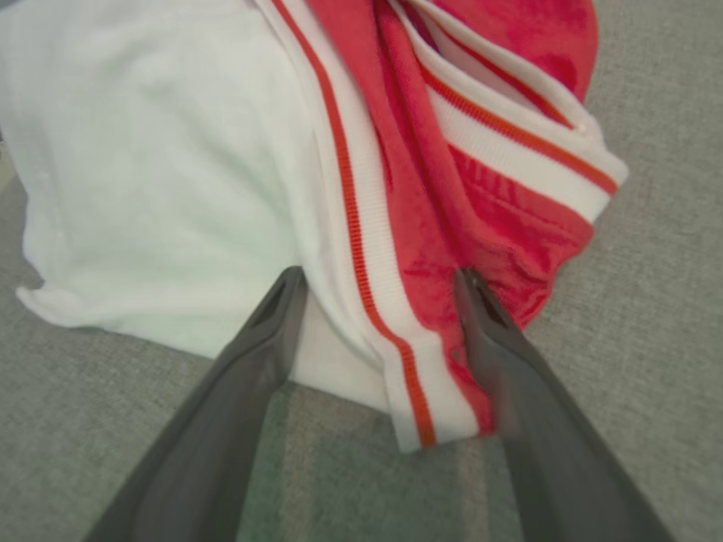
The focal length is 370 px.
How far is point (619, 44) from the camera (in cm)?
13.6
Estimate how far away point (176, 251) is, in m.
0.11
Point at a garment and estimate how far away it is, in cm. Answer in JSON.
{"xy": [250, 138], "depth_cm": 9.9}
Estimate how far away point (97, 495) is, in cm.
9.2
